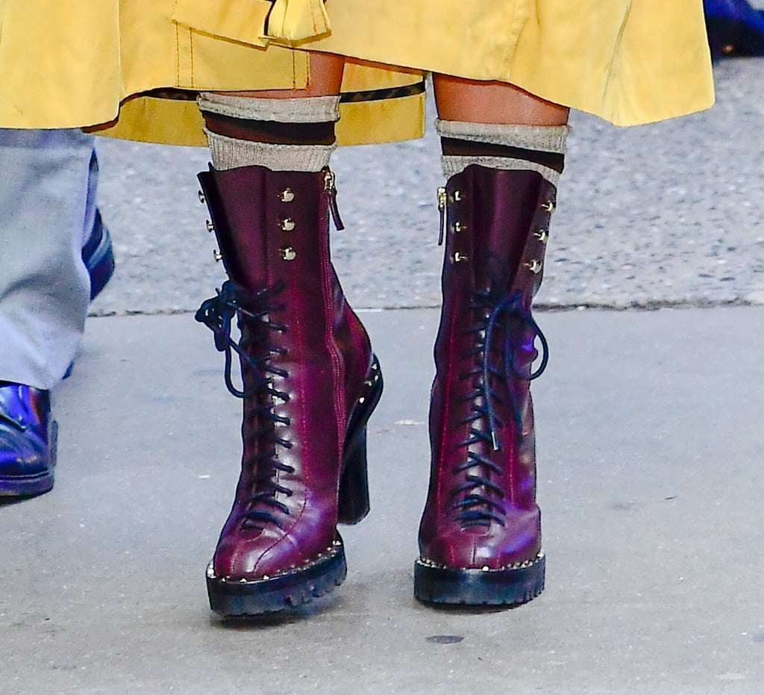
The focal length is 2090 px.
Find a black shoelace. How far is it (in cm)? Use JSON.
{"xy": [259, 383], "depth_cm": 154.3}
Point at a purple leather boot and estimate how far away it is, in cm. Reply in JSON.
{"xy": [288, 390], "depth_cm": 154.0}
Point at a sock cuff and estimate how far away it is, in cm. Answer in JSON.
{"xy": [273, 108], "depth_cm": 151.1}
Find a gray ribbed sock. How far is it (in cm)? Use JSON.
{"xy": [269, 113], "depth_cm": 151.1}
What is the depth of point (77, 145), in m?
1.96
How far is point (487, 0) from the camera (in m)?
1.44
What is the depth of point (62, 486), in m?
1.89
